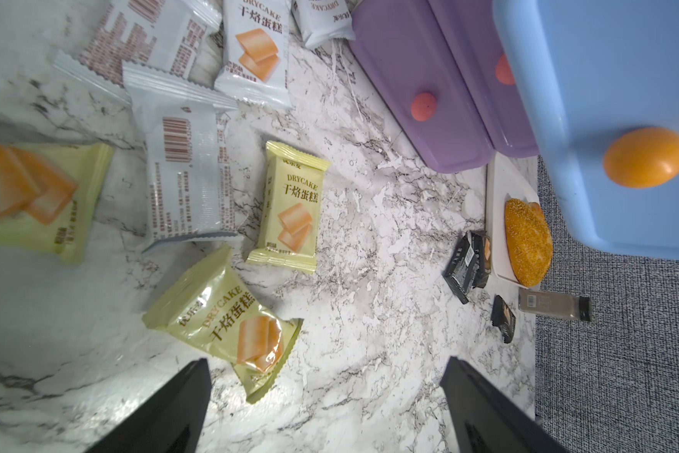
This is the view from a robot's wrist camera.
> Would moving the gripper right in the camera's view bring it closer to the flatter yellow-green packet at (208, 311)? Format: JSON
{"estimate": "no"}
> For the flatter yellow-green packet at (208, 311) to be deleted by the crop, which half of the frame should be trimmed off, right or left? Format: JSON
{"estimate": "left"}
